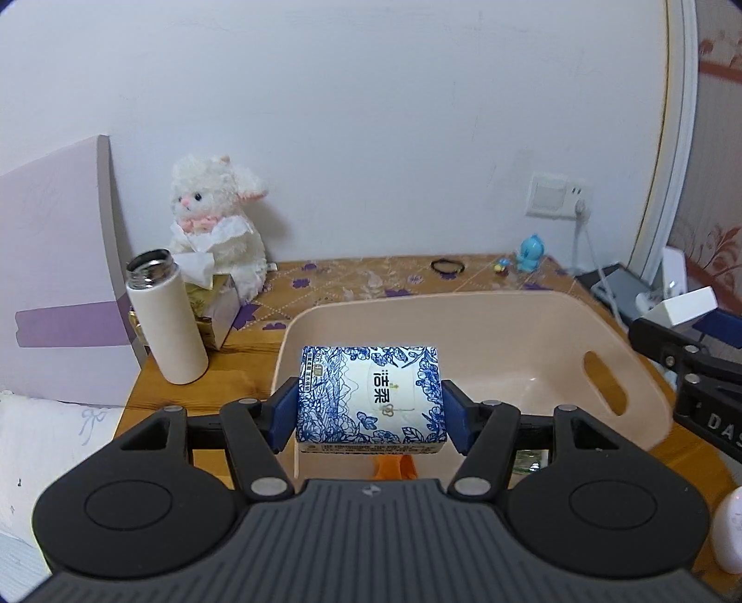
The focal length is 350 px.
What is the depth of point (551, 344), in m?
0.343
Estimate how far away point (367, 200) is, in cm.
57.5
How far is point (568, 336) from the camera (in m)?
0.326
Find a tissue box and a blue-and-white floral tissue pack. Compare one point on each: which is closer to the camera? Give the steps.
Tissue box: pixel (217, 305), depth ≈ 41.2 cm
Blue-and-white floral tissue pack: pixel (371, 394), depth ≈ 13.2 cm
Comparison: 13.2 < 41.2
Closer to the camera: blue-and-white floral tissue pack
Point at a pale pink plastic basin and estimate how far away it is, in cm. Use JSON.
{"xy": [556, 325], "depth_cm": 33.3}
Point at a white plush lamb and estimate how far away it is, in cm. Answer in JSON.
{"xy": [217, 222], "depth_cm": 44.4}
